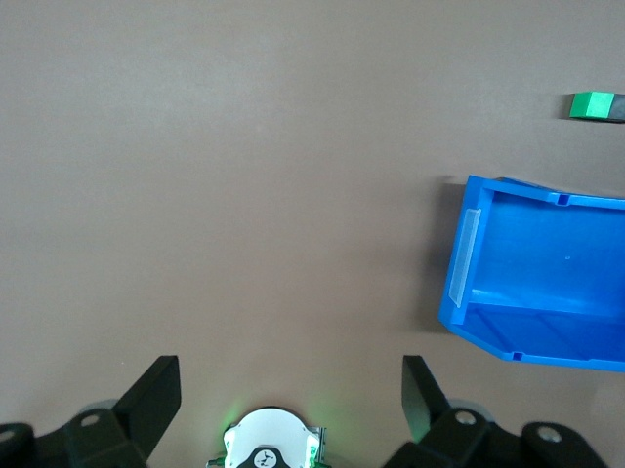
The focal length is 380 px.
Prompt: What's the distance to the point at column 311, row 361 from the camera position?
Response: 70.5 cm

Prompt: What's the distance to the point at column 566, row 223 from the camera position?
Response: 61.8 cm

Prompt: What's the distance to the point at column 604, row 204 from the camera position?
Response: 46.4 cm

Prompt: What's the distance to the point at column 596, row 41 from the camera position?
Response: 54.9 cm

Prompt: What's the distance to the point at column 373, row 101 from the camera position?
Response: 58.1 cm

Prompt: What's the distance to the point at column 289, row 58 from the camera position?
Response: 56.8 cm

Prompt: In this picture, how far from the camera is the point at column 342, row 48?
Response: 56.2 cm

